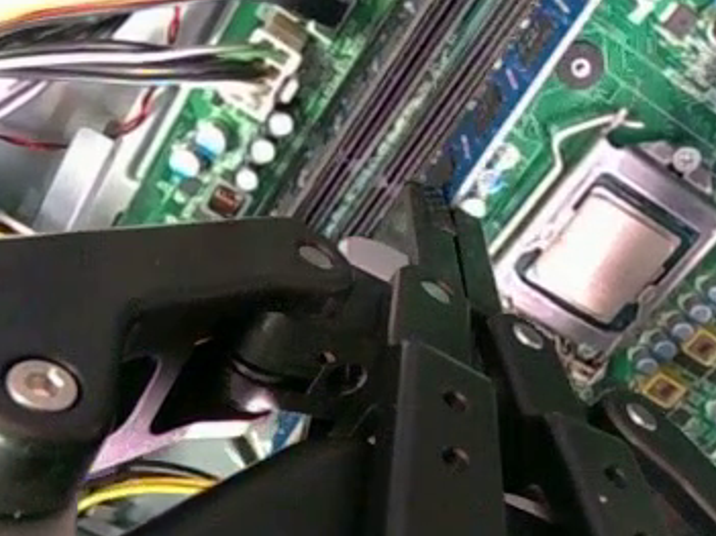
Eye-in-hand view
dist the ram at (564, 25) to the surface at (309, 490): 136 millimetres
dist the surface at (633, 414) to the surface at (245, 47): 109 millimetres
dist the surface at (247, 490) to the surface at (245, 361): 34 millimetres
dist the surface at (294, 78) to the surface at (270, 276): 90 millimetres
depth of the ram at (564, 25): 181 millimetres
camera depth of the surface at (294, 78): 189 millimetres
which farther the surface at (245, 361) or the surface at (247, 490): The surface at (245, 361)
